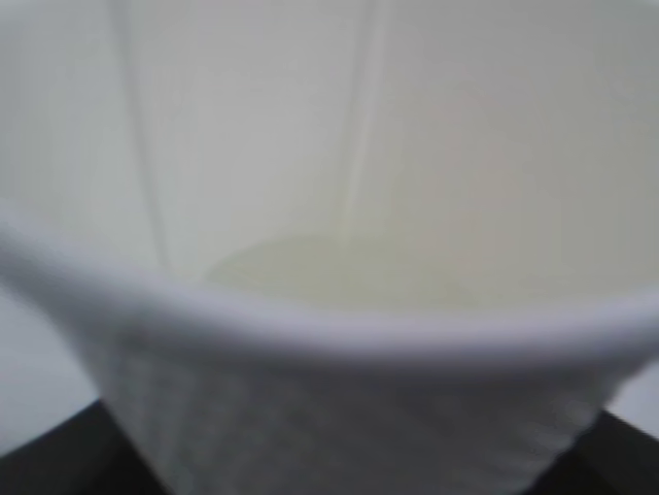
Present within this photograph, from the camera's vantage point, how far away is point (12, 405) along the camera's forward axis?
19.5 centimetres

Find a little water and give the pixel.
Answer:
[310,269]
